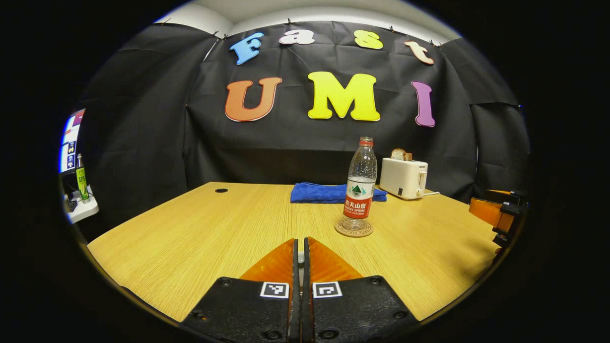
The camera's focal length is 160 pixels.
The depth of the white toaster at (403,178) is 18 inches.
The segment joining the round coaster at (354,229) and the white toaster at (403,178) has a length of 12 inches.
Looking through the camera, the surface at (262,207) is about 16 inches away.
The estimated depth of the round coaster at (354,229) from the camera is 11 inches.
Between the surface at (318,103) and the folded blue towel at (333,192), the one that lies farther from the camera is the surface at (318,103).
Subtracting the depth of the surface at (402,221) from that of the surface at (310,127) gives 12 inches.
